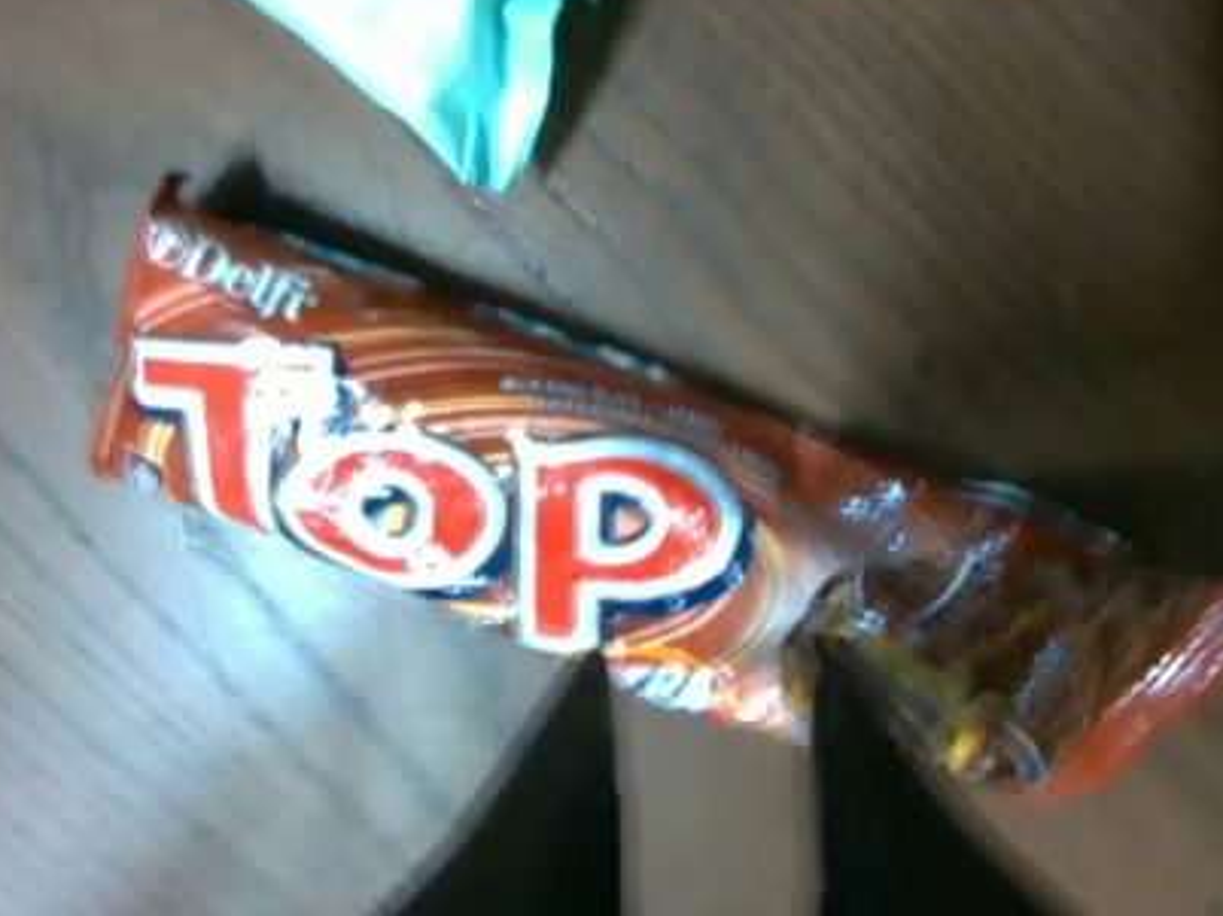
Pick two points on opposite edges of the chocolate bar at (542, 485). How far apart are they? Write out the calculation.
Actual size: about 16.0 cm
Edge pixels: (123, 328), (1166, 720)
Size in the image = sqrt((1166 - 123)^2 + (720 - 328)^2) = 1114 px
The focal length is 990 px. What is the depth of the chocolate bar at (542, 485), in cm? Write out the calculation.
Depth = focal length * actual size / size in the image = 990 * 16.0 / 1114 = 14.2 cm
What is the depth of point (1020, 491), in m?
0.153
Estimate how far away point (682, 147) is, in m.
0.149
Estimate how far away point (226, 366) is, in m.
0.139
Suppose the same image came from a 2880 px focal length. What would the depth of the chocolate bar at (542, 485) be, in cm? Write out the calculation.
Depth = focal length * actual size / size in the image = 2880 * 16.0 / 1114 = 41.4 cm
